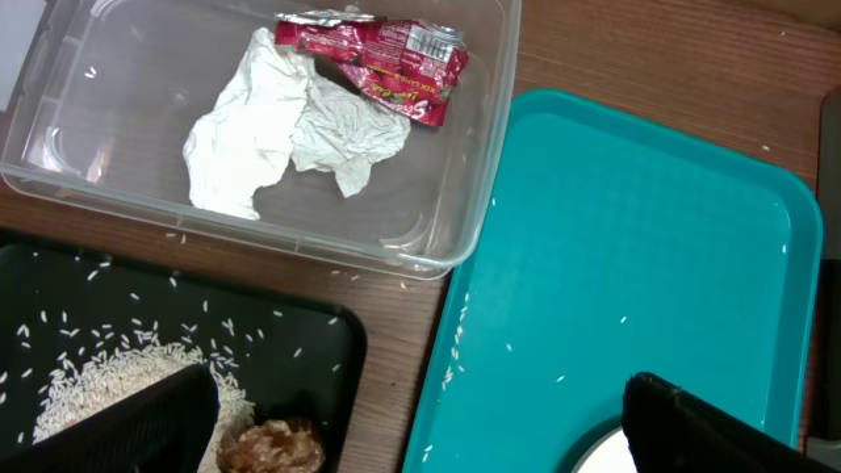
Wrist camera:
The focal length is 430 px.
I need the approach-axis distance from the fingertips to the black tray located at (304, 355). Reply in plain English.
Answer:
The black tray located at (304, 355): 16.7cm.
The black tray located at (304, 355), relative to the gripper: left side or right side? Reply in plain English.
Answer:
It's left for the black tray located at (304, 355).
how far ahead of the gripper tips is the teal tray located at (631, 237) along its axis
Reply in plain English.
Answer:
About 24.9cm, forward only.
After going 10cm forward, am I still short of the red wrapper?
Answer:
Yes
Where does the red wrapper sit laterally compared with the fingertips? Reply in plain English.
Answer:
Roughly 2.8cm left for the red wrapper.
What direction, left or right, puts the gripper in line with the teal tray located at (631, 237)? Reply in plain English.
Answer:
Hmm, right.
